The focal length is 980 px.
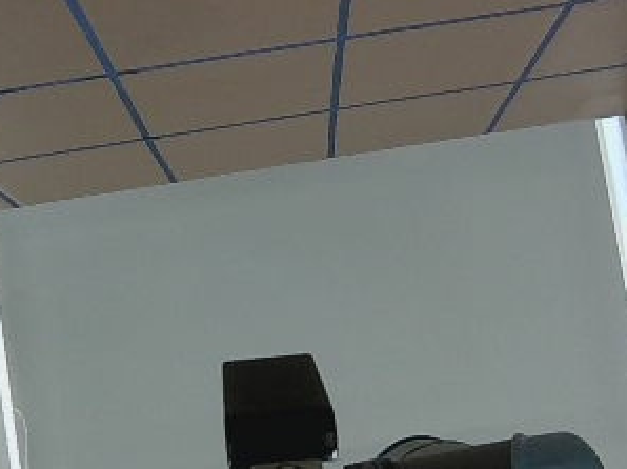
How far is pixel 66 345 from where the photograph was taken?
2600mm

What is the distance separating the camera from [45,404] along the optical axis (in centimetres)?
257.6

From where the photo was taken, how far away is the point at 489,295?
2612 mm

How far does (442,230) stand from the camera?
2640 mm

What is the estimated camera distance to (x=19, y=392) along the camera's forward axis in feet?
8.467

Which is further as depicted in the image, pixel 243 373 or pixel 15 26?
pixel 15 26

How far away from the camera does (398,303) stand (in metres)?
2.609

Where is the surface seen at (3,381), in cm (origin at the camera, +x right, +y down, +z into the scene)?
(-83.2, 39.3, 257.1)

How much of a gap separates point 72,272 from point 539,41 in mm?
1767

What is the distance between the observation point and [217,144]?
132.9 centimetres

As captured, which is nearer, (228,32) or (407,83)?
(228,32)

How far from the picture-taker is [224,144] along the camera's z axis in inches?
52.48

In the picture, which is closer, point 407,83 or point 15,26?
point 15,26

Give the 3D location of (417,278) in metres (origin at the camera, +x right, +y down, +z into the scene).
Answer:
(0.277, 0.119, 2.619)

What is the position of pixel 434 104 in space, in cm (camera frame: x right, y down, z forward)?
(15.9, -17.0, 132.4)

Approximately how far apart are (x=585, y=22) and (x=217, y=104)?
42.3 centimetres

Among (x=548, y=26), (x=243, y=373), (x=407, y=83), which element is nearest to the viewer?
(x=243, y=373)

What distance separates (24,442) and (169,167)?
56.52 inches

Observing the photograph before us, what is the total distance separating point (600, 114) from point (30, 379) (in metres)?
1.698

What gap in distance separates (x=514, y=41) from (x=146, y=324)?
1680 mm

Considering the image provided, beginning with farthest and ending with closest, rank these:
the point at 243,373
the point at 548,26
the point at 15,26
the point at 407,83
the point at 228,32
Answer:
the point at 407,83
the point at 548,26
the point at 228,32
the point at 15,26
the point at 243,373

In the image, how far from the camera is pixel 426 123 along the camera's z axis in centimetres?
139.5

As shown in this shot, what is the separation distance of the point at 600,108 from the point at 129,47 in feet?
2.594
